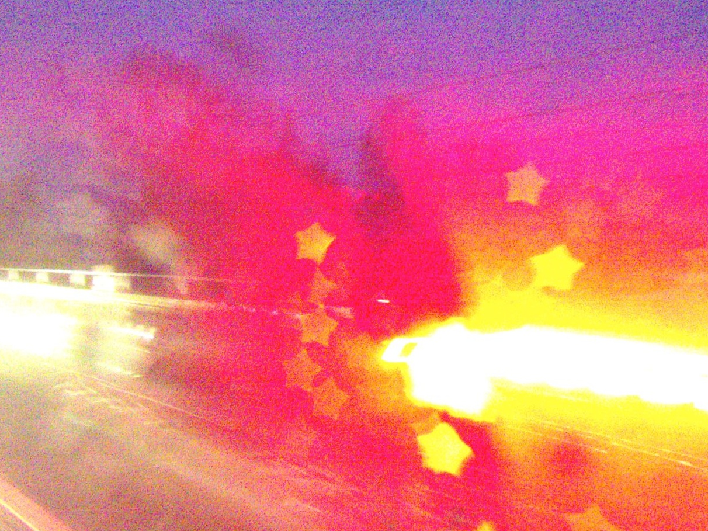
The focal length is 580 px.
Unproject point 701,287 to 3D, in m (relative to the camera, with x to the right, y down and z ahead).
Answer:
(1.22, 0.07, 2.05)

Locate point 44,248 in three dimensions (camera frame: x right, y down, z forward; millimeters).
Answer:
(-36864, -2023, 69346)

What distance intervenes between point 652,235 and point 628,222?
3.7 inches

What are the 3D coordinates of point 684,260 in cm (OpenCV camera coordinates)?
(119, -2, 209)

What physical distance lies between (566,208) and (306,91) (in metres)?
1.21

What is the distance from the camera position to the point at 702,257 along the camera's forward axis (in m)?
2.10

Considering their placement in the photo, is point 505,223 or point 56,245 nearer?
point 505,223

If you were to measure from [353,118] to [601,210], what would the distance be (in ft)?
3.59

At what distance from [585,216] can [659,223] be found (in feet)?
0.92

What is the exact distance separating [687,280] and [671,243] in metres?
0.14

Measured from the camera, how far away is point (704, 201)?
2139 mm

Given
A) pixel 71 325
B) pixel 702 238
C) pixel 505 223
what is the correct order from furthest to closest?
pixel 71 325 > pixel 505 223 > pixel 702 238

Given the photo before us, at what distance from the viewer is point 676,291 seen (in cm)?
206

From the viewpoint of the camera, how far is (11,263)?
67193 millimetres

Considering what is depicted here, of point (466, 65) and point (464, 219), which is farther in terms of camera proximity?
point (464, 219)

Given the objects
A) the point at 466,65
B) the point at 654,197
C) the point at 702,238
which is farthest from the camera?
the point at 654,197

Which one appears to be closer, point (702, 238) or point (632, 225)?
point (702, 238)

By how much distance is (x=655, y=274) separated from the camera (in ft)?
7.33

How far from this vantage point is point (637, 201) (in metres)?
2.32

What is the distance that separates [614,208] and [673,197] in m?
0.21

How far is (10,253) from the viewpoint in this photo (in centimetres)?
6723

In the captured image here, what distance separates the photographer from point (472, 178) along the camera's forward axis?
8.14 ft

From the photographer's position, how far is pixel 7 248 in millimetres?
67717
